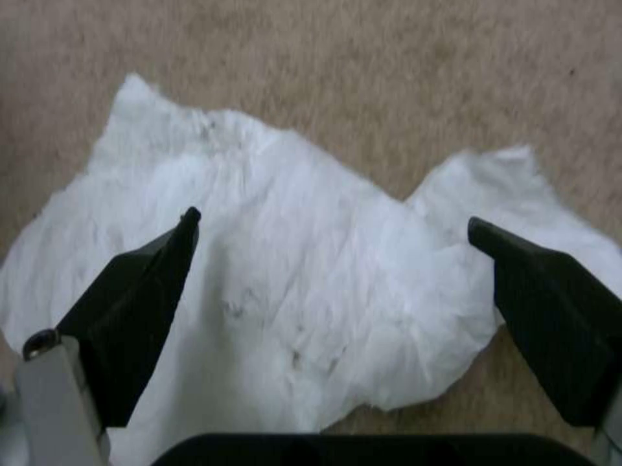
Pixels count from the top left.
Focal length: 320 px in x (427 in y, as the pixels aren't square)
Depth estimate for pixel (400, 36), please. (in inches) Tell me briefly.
6.8in.
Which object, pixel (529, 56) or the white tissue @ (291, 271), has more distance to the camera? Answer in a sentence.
Pixel (529, 56) is deeper.
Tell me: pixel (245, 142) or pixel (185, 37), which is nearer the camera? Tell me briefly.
Pixel (245, 142), by the look of it.
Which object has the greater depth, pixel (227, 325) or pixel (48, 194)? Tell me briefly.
pixel (48, 194)
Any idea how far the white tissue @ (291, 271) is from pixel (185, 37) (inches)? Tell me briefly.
Roughly 4.8in in a straight line.
